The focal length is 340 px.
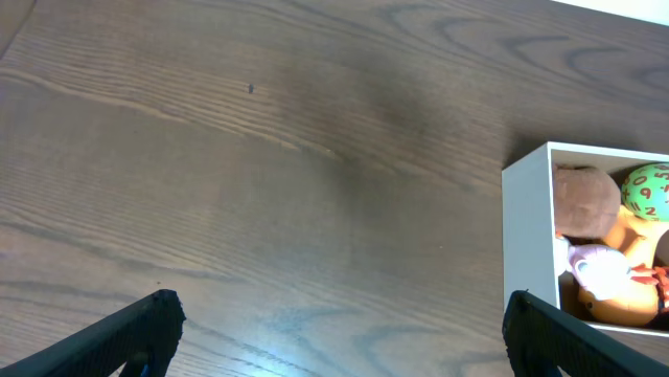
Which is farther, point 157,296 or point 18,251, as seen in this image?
point 18,251

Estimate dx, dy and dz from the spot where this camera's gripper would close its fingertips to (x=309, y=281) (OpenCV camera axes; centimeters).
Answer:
(-3.2, 8.0, 32.5)

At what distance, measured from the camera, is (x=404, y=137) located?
18.61 inches

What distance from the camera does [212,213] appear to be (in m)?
0.438

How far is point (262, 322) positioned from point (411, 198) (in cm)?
24.2

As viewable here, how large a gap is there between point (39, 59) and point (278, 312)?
502mm

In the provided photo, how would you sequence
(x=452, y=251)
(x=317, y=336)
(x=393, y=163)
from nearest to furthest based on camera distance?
(x=317, y=336) → (x=452, y=251) → (x=393, y=163)

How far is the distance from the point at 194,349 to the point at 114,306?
4.43 inches

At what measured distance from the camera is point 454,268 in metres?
0.429

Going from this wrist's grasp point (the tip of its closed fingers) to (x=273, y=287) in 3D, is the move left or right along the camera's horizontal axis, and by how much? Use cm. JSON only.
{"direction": "left", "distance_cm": 7.7}

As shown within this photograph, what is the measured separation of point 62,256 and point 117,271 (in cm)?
7.4

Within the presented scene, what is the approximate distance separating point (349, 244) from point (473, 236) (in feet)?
0.528

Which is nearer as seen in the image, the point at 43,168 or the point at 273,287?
the point at 273,287

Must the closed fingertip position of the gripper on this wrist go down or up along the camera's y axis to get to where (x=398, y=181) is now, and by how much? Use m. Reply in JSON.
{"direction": "up", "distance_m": 0.043}

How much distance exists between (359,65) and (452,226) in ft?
0.870

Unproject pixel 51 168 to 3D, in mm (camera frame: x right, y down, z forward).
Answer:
(-380, -28, 448)

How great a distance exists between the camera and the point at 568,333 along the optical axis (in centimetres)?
7.1

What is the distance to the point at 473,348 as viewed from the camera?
15.98 inches

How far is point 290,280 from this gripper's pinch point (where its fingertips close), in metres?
0.339

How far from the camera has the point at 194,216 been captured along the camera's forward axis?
43.7 centimetres

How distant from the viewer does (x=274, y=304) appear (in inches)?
16.24

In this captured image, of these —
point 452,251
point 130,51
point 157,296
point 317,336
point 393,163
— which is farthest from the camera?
point 130,51

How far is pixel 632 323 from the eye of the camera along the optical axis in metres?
0.365

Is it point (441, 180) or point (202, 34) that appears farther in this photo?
point (202, 34)

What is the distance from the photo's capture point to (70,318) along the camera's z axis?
401 millimetres

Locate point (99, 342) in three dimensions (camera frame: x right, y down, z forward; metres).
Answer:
(-0.047, 0.031, 0.067)

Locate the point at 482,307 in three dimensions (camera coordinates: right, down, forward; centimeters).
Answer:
(18.0, 14.7, 41.8)
